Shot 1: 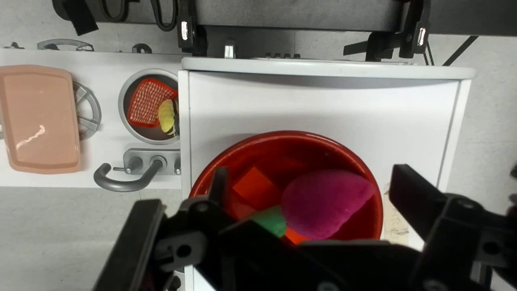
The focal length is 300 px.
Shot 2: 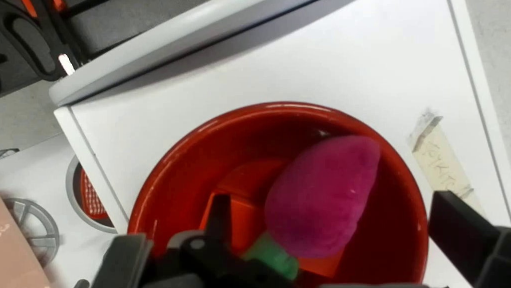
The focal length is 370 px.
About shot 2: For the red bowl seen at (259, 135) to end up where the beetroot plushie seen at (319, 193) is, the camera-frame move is 2.9cm to the right, 3.0cm down and 2.7cm back.
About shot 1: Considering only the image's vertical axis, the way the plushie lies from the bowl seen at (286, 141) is down.
